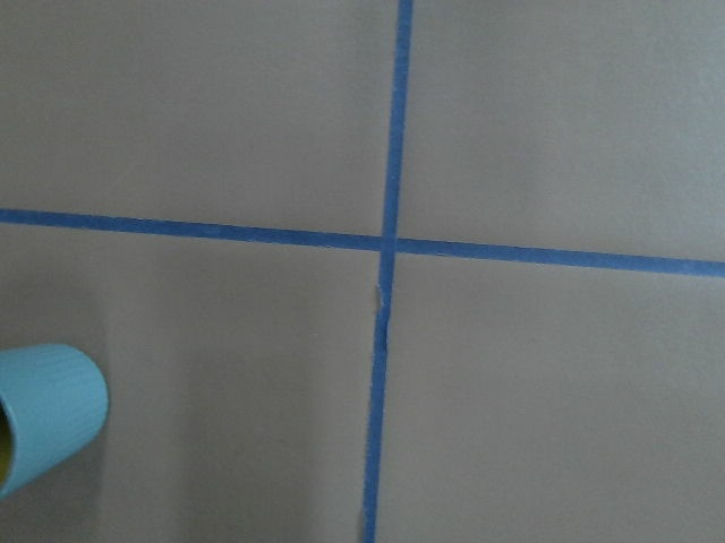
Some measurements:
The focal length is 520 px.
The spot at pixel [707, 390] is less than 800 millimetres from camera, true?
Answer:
Yes.
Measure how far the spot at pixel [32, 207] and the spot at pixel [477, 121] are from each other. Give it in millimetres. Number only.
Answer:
313
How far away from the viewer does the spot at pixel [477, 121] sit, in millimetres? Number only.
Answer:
358
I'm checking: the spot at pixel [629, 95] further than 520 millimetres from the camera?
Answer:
No.
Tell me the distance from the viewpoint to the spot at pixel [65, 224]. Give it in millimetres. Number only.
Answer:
362
